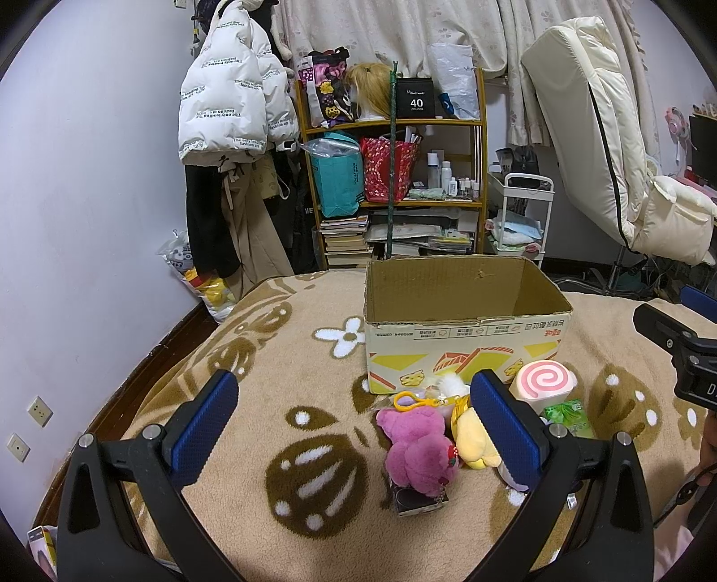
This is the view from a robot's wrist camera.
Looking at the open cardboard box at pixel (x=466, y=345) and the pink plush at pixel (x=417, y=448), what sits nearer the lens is the pink plush.
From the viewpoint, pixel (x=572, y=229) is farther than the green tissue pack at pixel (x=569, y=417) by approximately 89.0 cm.
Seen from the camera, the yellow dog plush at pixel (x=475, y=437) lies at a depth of 20.8 cm.
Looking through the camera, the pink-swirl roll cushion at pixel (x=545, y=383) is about 24.2 cm away.
